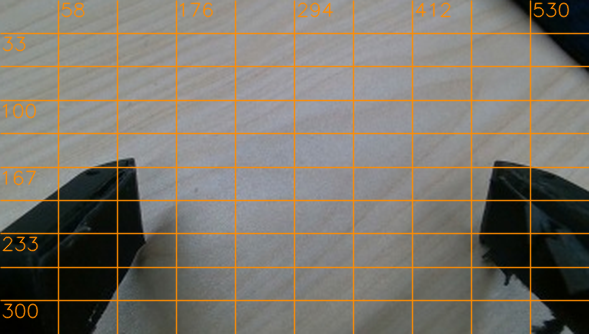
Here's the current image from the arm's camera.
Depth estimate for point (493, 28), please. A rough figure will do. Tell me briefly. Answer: 0.14 meters from the camera.
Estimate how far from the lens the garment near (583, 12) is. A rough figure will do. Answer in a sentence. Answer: It's 0.13 meters away.
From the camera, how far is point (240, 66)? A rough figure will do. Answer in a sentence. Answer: That's 0.13 meters.
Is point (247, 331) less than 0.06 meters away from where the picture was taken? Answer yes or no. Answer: no
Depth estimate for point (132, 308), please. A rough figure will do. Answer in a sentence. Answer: That's 0.10 meters.
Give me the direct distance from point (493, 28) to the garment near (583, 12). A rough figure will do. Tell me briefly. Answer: ~0.03 meters
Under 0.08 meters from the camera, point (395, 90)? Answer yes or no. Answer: no
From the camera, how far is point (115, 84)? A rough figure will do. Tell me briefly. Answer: Somewhere near 0.13 meters.
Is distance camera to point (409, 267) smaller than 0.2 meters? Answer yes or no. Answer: yes
